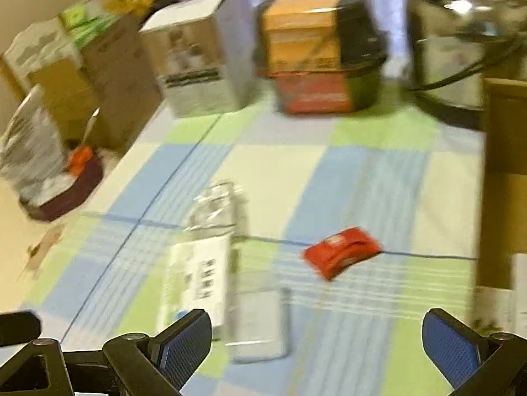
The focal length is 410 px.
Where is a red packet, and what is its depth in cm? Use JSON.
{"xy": [342, 259], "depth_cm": 42.4}
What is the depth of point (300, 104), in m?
0.63
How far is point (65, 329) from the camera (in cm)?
42.6
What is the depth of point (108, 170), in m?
1.18
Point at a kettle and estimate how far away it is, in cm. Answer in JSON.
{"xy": [474, 37], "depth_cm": 46.9}
